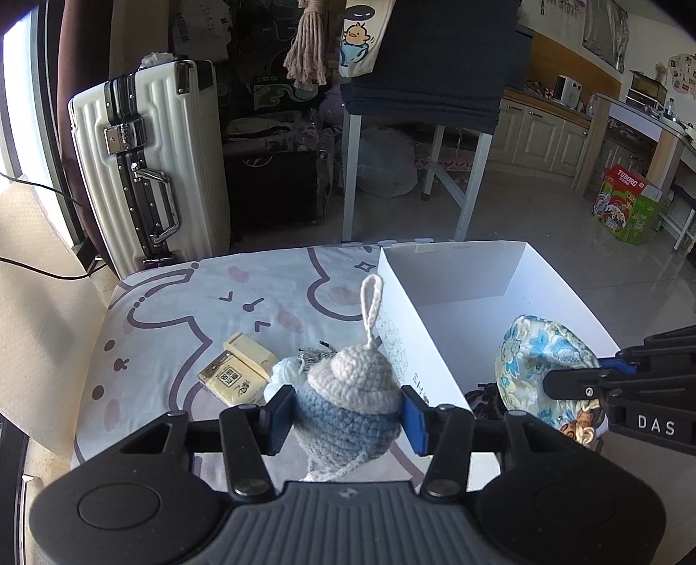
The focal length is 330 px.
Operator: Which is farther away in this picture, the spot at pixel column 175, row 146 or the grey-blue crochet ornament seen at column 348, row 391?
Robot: the spot at pixel column 175, row 146
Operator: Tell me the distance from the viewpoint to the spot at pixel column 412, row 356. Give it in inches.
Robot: around 14 inches
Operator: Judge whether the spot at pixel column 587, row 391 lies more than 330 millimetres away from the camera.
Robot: no
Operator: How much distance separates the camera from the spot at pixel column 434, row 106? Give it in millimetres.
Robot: around 615 millimetres
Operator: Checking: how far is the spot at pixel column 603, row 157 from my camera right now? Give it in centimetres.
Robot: around 147 centimetres
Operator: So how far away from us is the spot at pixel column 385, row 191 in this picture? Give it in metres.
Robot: around 1.15 metres
